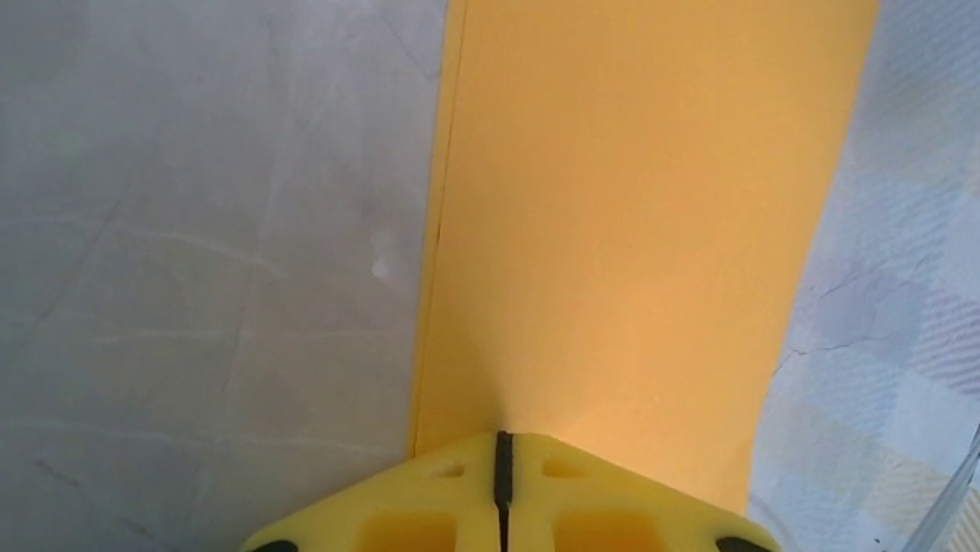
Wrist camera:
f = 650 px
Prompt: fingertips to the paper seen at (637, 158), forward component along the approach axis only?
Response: The forward distance from the fingertips along the approach axis to the paper seen at (637, 158) is 2 centimeters.

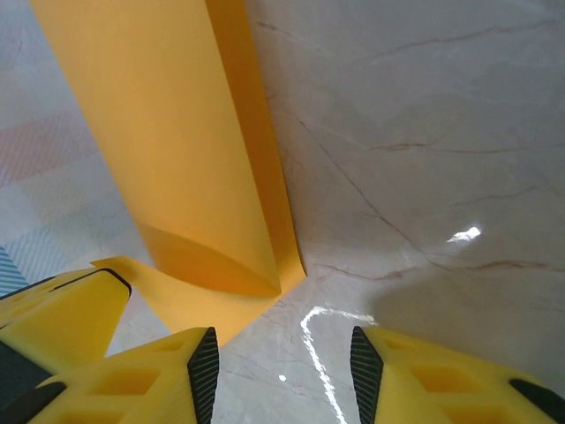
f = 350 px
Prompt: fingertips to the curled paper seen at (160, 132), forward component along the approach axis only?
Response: The forward distance from the fingertips along the approach axis to the curled paper seen at (160, 132) is 4 centimeters.

